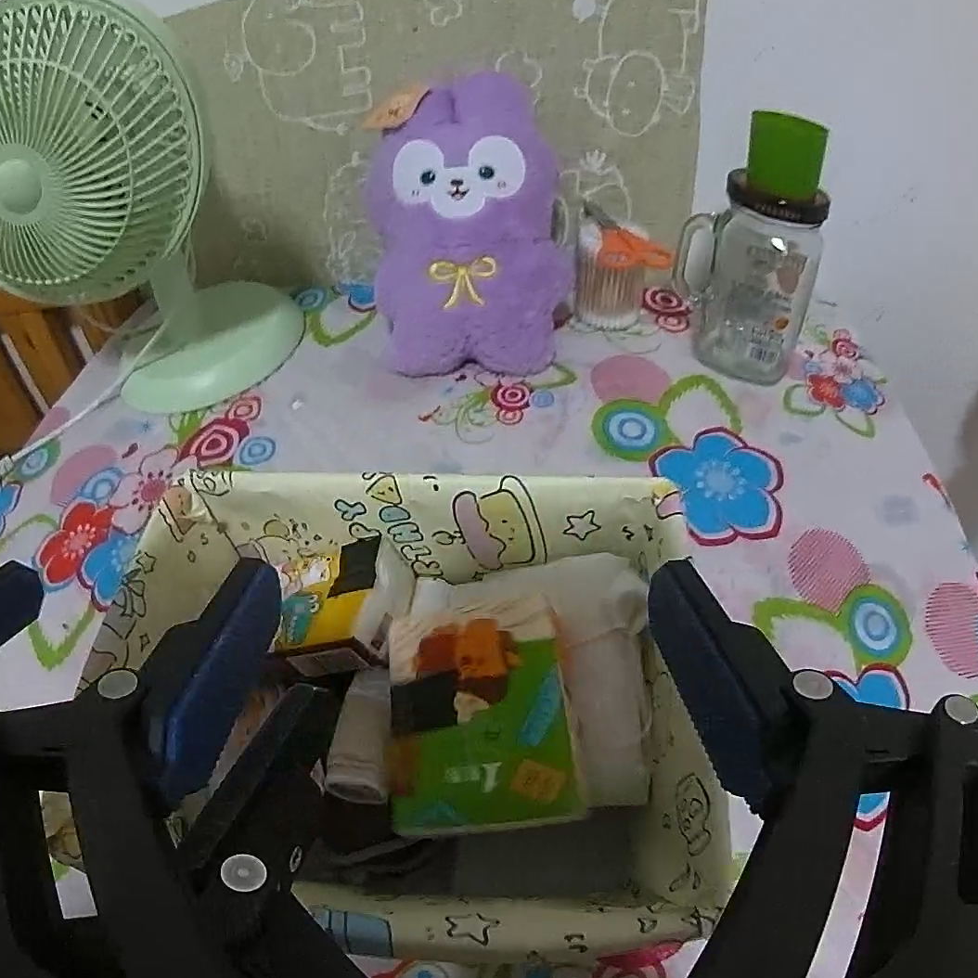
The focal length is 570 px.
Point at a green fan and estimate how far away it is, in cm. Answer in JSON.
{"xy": [62, 138], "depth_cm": 22.5}
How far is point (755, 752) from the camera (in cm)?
6.4
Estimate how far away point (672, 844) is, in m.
0.12
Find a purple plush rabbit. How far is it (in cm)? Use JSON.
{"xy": [459, 189], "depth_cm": 36.1}
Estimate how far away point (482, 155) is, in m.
0.36
